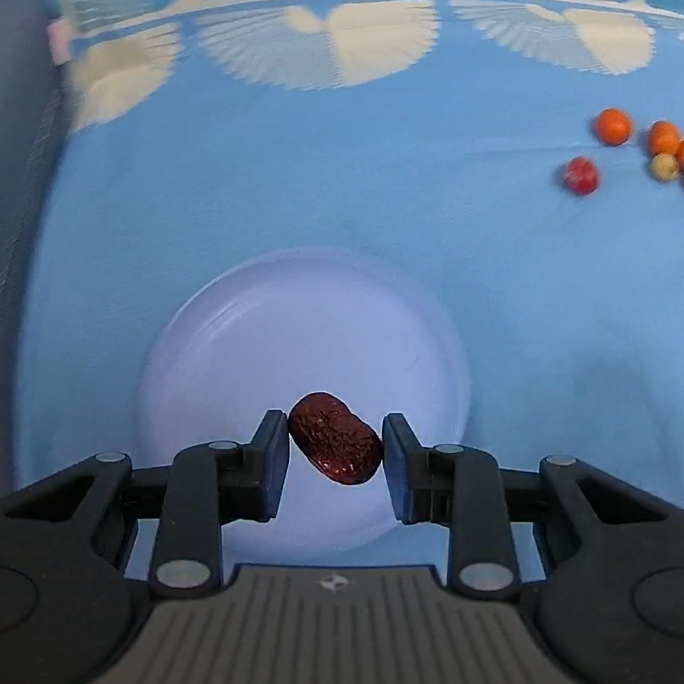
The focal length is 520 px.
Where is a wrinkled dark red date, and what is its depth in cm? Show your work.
Position in the image: (339, 444)
Opposite edges: (312, 463), (355, 415)
Apparent size = √((355 − 312)² + (463 − 415)²) = 64 px
Real size ≈ 1.8 cm
Depth = focal length × real size / apparent size = 520 × 1.8 / 64 = 14.6 cm
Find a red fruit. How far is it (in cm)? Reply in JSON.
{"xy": [581, 175], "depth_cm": 38.5}
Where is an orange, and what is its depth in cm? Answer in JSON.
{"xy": [612, 125], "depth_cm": 40.9}
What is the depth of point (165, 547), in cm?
6.5
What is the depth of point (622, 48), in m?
0.500
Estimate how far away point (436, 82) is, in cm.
47.4
